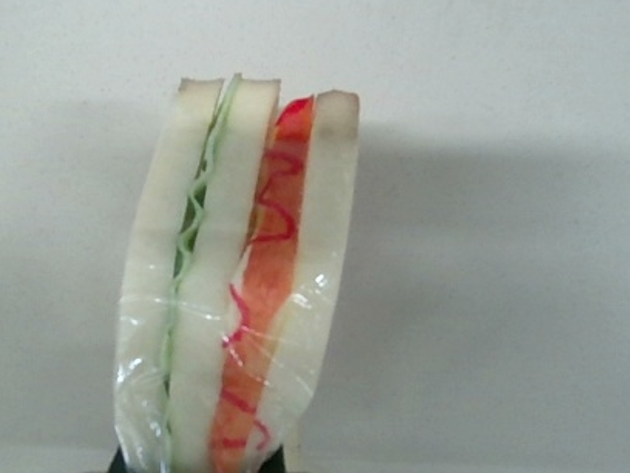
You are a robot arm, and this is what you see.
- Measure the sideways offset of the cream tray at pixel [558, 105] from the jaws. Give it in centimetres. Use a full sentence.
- The side offset from the fingertips to the cream tray at pixel [558, 105] works out to 12.0cm to the right.
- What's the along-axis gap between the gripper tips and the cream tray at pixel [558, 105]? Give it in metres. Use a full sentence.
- The gripper's remaining advance to be level with the cream tray at pixel [558, 105] is 0.062m.
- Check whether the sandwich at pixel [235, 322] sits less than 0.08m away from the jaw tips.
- Yes.
